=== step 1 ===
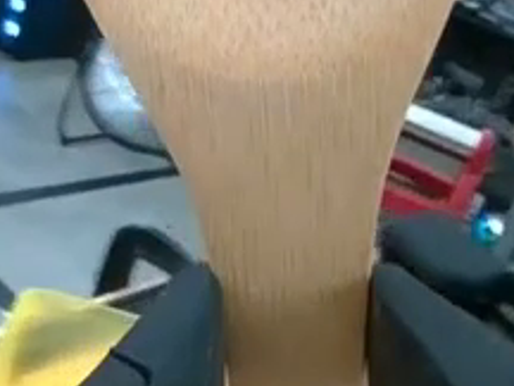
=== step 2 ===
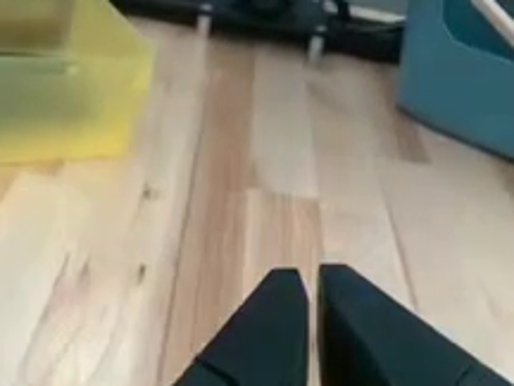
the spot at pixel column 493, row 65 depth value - 55 cm
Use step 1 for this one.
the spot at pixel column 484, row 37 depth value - 435 cm
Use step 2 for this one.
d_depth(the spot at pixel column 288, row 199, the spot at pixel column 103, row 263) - 9 cm
